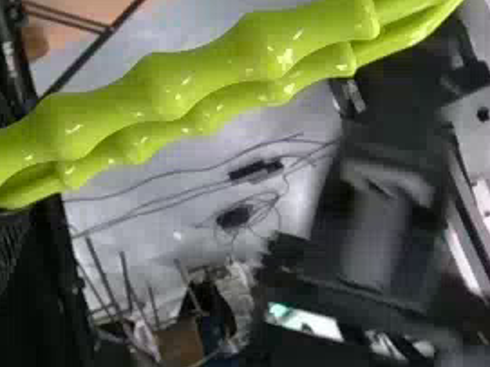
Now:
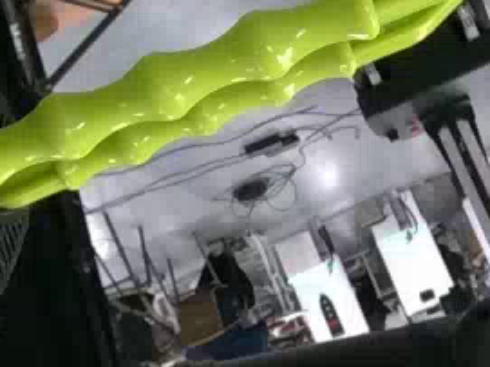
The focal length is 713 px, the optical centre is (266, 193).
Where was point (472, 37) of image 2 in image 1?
[457, 65]
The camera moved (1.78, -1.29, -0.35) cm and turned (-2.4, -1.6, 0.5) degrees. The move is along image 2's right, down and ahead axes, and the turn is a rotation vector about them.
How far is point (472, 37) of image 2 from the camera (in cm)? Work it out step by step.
In image 1: (457, 65)
Lens distortion: small
Corrected for the turn = (457, 65) rotated by (2.4, 1.6, -0.5) degrees = (479, 31)
Parallax in x = 479 - 472 = 7 px, too small to triangulate
Estimated depth ≈ 255.6 cm
